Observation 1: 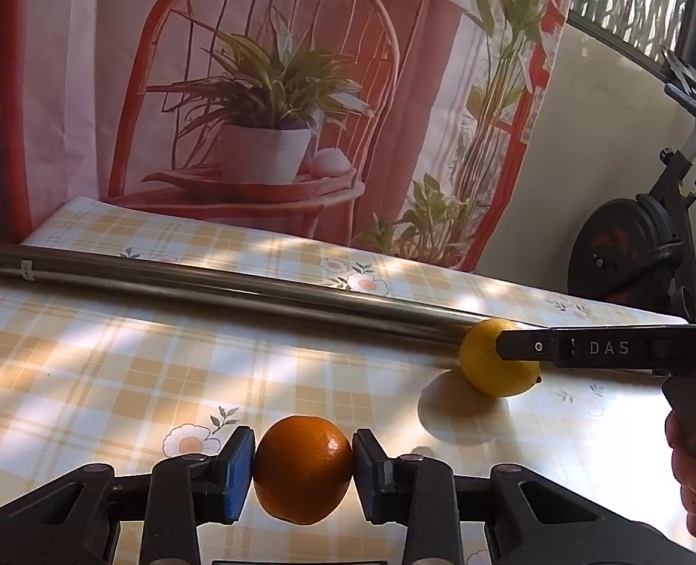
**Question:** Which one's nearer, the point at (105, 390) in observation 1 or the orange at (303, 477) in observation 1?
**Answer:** the orange at (303, 477) in observation 1

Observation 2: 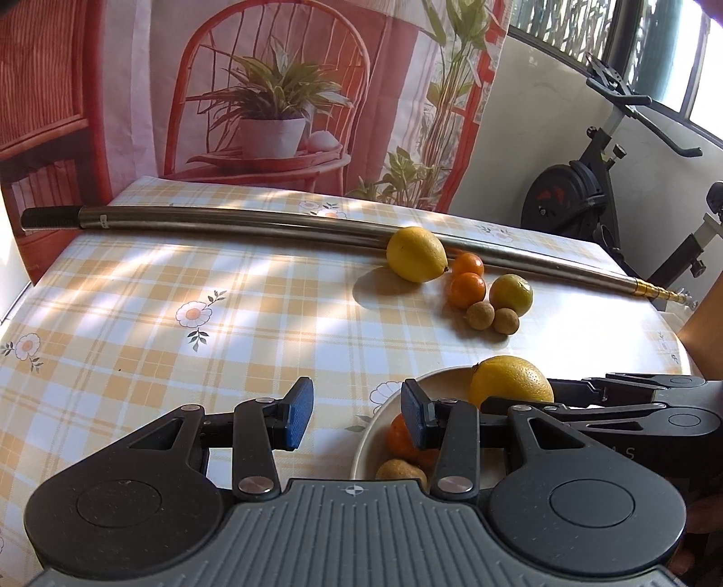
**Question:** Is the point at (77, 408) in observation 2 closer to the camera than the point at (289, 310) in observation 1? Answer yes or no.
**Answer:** yes

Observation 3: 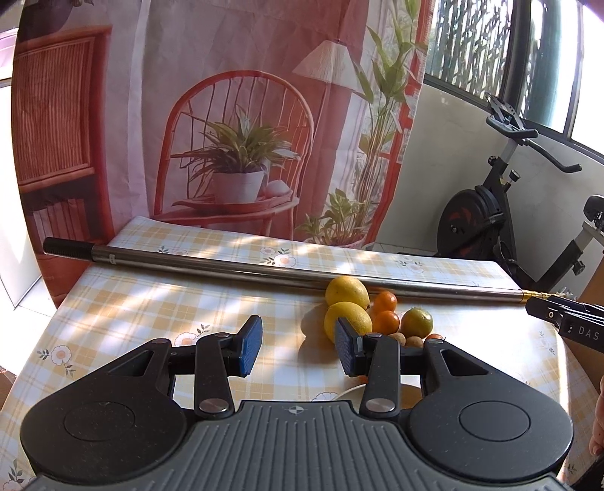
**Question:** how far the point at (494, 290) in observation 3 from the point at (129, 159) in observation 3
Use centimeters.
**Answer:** approx. 79.6 centimeters

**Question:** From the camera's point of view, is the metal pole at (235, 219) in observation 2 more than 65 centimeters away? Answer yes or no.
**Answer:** no

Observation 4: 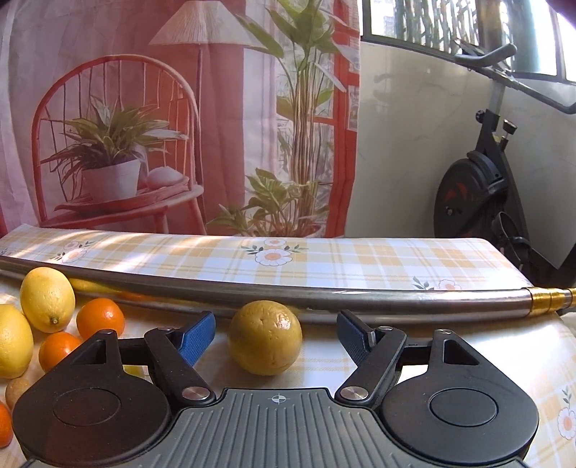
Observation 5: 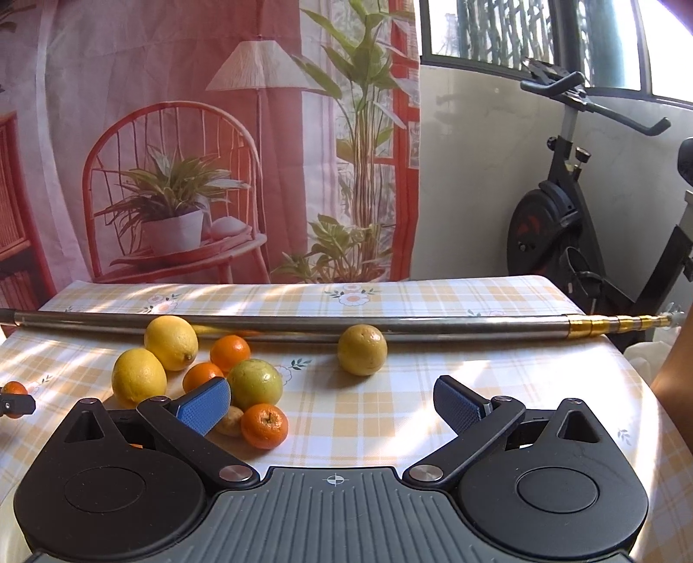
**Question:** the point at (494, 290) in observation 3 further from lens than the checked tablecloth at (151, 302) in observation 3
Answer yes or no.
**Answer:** yes

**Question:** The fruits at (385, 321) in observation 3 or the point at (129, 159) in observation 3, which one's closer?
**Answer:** the fruits at (385, 321) in observation 3

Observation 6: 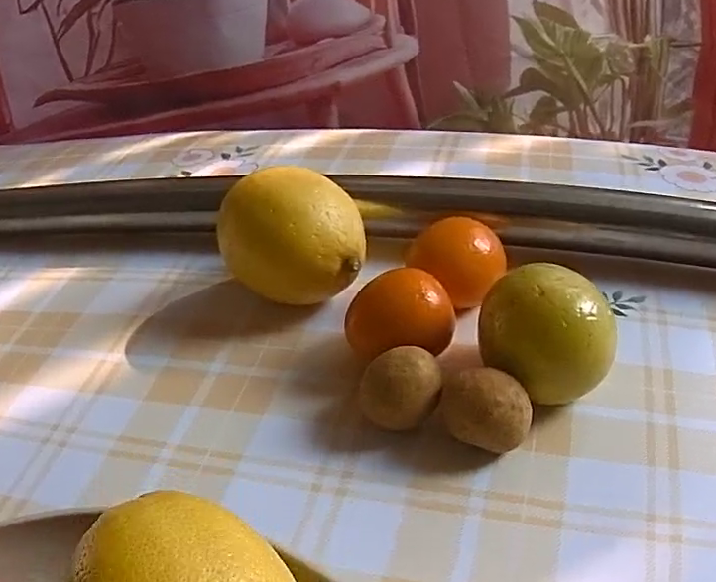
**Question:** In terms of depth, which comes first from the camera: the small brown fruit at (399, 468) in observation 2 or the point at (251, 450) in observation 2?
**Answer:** the point at (251, 450) in observation 2

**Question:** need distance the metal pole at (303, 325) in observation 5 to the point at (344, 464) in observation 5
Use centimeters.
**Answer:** approx. 15.4 centimeters

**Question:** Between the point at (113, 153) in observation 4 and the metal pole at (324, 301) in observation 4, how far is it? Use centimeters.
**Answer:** approx. 55.2 centimeters

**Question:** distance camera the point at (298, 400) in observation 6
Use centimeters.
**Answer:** approx. 26.1 centimeters

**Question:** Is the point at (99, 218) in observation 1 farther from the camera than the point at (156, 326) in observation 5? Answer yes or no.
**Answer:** yes

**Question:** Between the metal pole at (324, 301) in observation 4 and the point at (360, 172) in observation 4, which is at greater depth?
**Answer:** the point at (360, 172) in observation 4

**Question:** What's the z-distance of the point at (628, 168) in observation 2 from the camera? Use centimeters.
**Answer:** approx. 98.8 centimeters

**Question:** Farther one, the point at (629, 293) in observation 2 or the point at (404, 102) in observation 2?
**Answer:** the point at (404, 102) in observation 2

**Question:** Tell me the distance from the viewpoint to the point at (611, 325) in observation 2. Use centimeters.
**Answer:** approx. 37.2 centimeters

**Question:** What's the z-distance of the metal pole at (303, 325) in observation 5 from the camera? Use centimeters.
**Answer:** approx. 33.3 centimeters

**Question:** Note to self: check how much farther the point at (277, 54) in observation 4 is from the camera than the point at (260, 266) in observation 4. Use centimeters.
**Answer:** approx. 27.7 centimeters

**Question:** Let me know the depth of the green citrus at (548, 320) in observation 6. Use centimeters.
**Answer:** approx. 23.1 centimeters

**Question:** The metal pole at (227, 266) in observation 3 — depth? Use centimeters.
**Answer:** approx. 40.8 centimeters

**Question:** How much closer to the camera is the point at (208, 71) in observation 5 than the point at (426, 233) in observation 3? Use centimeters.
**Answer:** 110.5 centimeters

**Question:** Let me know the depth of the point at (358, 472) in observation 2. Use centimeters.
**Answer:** approx. 16.8 centimeters

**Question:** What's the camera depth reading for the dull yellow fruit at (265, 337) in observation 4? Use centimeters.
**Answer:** approx. 14.6 centimeters

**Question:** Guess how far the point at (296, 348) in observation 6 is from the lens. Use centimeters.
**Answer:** approx. 28.6 centimeters

